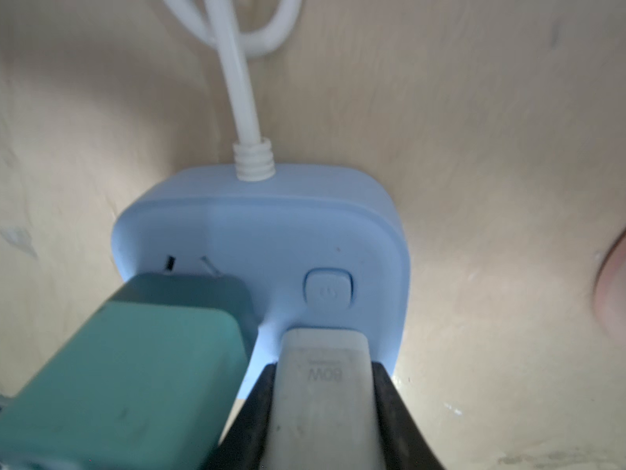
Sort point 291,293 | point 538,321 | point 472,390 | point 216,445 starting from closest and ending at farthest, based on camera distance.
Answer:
point 216,445
point 291,293
point 538,321
point 472,390

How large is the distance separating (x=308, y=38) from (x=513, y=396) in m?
0.201

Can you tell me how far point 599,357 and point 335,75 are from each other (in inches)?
7.02

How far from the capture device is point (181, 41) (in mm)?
80

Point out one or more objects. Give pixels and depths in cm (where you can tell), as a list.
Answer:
- teal plug (121, 378)
- light blue power strip (260, 228): 8.1 cm
- white plug (325, 391): 7.8 cm

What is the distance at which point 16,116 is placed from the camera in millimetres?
102

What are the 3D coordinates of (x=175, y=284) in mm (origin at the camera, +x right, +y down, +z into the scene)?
(-44, 15, 86)

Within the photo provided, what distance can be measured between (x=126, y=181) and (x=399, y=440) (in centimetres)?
12.7

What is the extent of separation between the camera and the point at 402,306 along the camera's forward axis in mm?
92

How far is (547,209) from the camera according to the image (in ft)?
0.309

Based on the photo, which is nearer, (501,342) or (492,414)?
(501,342)

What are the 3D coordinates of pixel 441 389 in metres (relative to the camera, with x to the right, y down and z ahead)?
(0.078, 0.086, 0.157)

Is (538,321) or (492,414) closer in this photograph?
(538,321)

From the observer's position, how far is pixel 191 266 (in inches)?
3.47

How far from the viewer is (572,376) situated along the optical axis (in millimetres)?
137

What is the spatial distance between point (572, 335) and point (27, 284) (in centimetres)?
28.4

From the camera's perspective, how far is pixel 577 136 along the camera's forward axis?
0.267 ft

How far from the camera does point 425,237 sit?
0.107 meters
